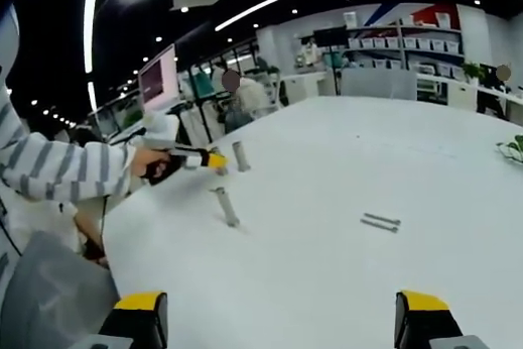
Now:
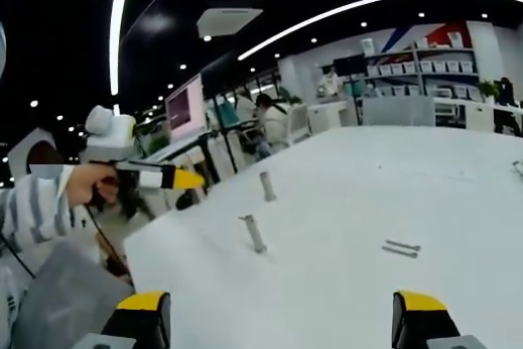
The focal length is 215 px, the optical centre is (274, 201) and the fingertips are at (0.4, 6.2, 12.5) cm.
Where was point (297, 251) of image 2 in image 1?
[272, 224]
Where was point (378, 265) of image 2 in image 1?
[356, 240]
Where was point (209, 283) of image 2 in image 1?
[182, 261]
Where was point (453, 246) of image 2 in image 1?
[435, 223]
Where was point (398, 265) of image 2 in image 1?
[378, 240]
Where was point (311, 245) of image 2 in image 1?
[286, 218]
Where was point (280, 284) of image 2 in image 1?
[254, 260]
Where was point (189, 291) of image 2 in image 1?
[164, 268]
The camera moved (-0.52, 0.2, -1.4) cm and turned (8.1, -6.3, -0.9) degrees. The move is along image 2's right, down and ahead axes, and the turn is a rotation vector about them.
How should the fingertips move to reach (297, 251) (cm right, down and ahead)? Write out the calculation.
Match in image 1: (272, 224)
Lens distortion: small
Corrected for the turn = (272, 224) rotated by (-8.1, 6.3, 0.9) degrees = (295, 256)
Shift in y = 256 - 251 = 5 px, too small to triangulate
Depth: about 30.9 cm
Right of the camera: about 3.5 cm
Down from the camera: about 7.4 cm
Offset = (right, down, depth) - fingertips = (3.5, 7.4, 30.9) - (0.4, 6.2, 12.5) = (3.1, 1.2, 18.4) cm
If I closed now, would that point be between the fingertips? no
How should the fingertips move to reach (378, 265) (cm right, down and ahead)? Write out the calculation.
Match in image 1: (356, 240)
Lens distortion: too large to triangulate
Depth: about 23.8 cm
Right of the camera: about 13.0 cm
Down from the camera: about 8.1 cm
Offset = (right, down, depth) - fingertips = (13.0, 8.1, 23.8) - (0.4, 6.2, 12.5) = (12.6, 1.9, 11.3) cm
If I closed now, would that point be between the fingertips? no
